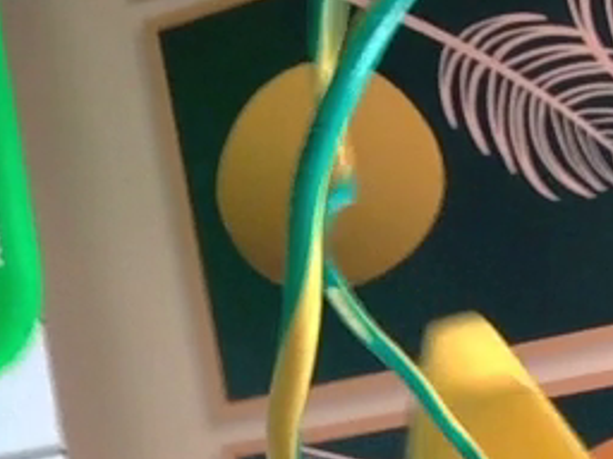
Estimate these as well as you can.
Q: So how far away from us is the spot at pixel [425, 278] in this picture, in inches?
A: Roughly 27.6 in.
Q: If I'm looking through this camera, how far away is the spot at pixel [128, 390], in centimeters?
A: 76.6 cm.
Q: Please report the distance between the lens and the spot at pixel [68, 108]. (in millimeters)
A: Depth: 812 mm.
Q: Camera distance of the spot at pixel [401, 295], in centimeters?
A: It's about 70.6 cm away.
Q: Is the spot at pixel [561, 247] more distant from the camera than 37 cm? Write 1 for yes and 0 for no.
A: 1
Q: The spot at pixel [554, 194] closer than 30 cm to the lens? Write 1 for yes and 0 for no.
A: 0
